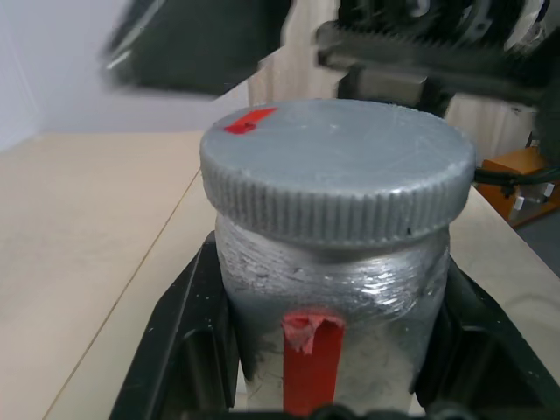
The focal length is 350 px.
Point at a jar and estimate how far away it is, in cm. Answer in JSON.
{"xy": [308, 257], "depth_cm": 5.4}
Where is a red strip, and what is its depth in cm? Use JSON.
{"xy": [246, 124], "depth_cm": 6.6}
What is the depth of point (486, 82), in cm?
9.0
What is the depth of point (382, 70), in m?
0.10
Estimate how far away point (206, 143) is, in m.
0.06
